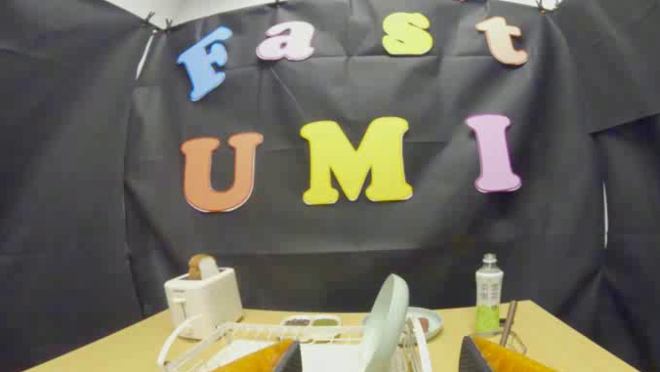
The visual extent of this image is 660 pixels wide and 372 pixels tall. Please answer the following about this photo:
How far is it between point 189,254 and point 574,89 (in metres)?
1.592

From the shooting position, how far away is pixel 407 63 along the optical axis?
1.033m

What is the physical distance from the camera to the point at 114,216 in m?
0.928

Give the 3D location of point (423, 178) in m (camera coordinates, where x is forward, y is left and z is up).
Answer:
(0.963, -0.291, 0.032)

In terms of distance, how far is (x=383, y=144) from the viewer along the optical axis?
0.999 m

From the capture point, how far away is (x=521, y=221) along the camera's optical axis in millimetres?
886

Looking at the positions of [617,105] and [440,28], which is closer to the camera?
[617,105]

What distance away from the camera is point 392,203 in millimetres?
963

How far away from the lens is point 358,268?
0.944 m

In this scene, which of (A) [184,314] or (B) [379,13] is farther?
(B) [379,13]

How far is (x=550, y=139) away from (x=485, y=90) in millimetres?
307

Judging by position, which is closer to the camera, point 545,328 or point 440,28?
point 545,328

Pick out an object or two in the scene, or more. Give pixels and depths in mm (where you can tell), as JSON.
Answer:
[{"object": "white toaster", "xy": [202, 299], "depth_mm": 618}, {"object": "pale green plate", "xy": [384, 328]}, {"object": "small wire basket", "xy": [515, 339]}, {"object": "shallow dish", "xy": [425, 320]}, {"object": "white dish rack", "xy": [325, 366], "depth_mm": 454}]

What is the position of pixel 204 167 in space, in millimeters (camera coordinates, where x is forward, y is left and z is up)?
(1042, 442, 83)

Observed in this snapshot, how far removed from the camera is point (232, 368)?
0.101 meters

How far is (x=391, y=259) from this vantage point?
93.4 cm

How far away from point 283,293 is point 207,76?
954mm

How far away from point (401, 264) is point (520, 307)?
0.396 metres
